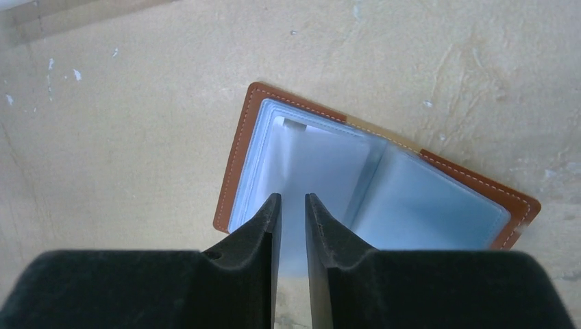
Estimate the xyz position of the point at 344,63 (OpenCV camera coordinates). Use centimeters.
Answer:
(2.6, -5.6, 15.6)

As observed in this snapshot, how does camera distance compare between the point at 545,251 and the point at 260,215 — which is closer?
the point at 260,215

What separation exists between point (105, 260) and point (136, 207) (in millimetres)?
217

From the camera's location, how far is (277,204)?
131 millimetres

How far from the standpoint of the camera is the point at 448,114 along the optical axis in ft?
0.50

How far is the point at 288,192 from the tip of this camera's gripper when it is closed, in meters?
0.02

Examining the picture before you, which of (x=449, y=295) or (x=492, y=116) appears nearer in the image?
(x=449, y=295)

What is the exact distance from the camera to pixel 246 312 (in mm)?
60

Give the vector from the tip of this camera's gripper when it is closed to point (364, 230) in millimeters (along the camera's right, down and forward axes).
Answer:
(39, 18, 14)

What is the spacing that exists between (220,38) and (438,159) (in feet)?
0.45

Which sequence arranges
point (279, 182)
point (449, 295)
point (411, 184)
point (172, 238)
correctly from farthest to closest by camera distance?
point (172, 238) → point (279, 182) → point (411, 184) → point (449, 295)

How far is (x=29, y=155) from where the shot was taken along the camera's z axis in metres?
0.24

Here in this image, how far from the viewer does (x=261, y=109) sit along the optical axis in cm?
17.3

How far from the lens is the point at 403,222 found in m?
0.15

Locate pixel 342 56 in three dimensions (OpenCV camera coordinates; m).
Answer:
(0.024, -0.059, 0.155)

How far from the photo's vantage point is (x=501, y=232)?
0.530ft

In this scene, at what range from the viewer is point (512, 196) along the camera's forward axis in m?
0.15

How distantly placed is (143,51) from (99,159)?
91 millimetres

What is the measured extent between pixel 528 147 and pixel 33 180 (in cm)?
34.9

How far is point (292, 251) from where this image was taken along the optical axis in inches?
7.17

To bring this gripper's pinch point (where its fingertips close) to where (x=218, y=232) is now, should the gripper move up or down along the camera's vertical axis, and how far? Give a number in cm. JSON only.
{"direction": "down", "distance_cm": 3.0}

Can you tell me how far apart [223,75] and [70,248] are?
0.719ft

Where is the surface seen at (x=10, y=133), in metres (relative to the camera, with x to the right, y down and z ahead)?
(-0.226, -0.029, 0.233)

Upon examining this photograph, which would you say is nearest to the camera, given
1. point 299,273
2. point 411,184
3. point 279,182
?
point 411,184

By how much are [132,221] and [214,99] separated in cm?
12.6

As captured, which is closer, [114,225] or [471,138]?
[471,138]

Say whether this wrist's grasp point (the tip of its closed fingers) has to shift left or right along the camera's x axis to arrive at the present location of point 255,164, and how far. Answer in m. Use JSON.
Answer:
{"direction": "left", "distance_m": 0.022}
